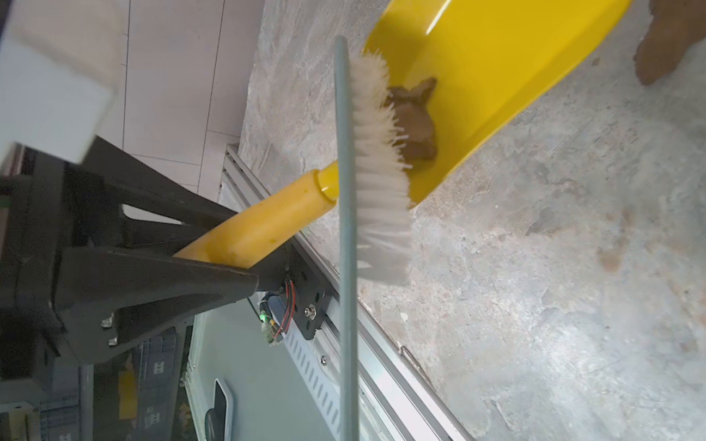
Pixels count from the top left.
Straight-line distance, the spot at pixel x=194, y=89 to the yellow plastic hand trowel near x=490, y=25: 0.599 m.
As for the yellow plastic hand trowel near x=490, y=25 and the spot at pixel x=196, y=172, the farther away is the spot at pixel x=196, y=172.
Weighing the spot at pixel x=65, y=208 against the spot at pixel x=536, y=334 for camera distance, the nearer is the spot at pixel x=65, y=208.
